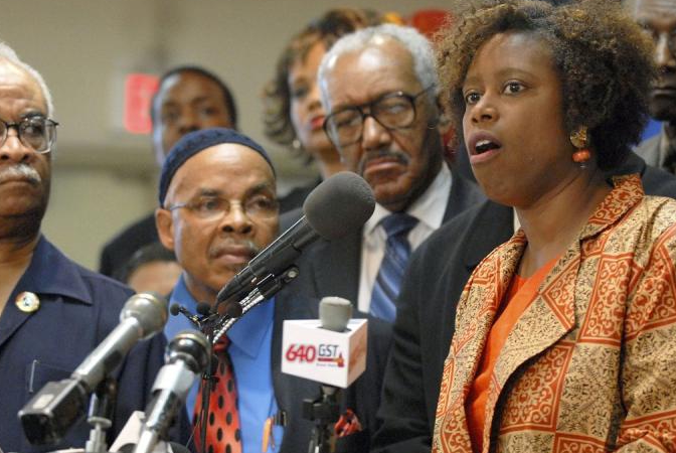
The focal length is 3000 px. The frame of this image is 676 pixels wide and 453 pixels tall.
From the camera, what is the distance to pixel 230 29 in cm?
2098

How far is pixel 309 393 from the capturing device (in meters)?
7.43

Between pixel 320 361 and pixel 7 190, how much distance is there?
8.88 feet

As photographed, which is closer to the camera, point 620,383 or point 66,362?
point 620,383

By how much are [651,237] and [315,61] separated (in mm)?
5310

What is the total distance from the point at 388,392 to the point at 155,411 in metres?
2.64

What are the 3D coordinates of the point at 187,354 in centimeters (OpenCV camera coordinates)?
(-25, 21, 489)

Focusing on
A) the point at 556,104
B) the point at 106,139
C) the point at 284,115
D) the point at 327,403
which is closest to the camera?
the point at 327,403

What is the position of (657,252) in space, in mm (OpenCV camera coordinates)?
(625, 50, 5880)

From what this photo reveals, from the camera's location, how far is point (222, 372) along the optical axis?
25.0 feet

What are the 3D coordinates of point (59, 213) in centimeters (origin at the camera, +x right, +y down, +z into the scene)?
(-188, -9, 2029)

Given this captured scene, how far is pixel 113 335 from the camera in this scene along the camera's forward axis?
491 centimetres

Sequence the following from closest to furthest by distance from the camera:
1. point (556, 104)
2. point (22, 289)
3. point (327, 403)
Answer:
point (327, 403) → point (556, 104) → point (22, 289)

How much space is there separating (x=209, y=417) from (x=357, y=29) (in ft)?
12.9

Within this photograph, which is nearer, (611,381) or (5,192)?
(611,381)

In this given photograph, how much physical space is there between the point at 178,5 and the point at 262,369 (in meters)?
13.1

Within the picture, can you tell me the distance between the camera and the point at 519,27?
6.58 meters

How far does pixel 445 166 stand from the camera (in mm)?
9255

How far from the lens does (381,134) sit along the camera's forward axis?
9.04 meters

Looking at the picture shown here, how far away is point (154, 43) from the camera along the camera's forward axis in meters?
20.6

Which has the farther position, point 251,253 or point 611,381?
point 251,253

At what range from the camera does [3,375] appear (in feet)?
24.1

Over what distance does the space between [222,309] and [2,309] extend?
190cm
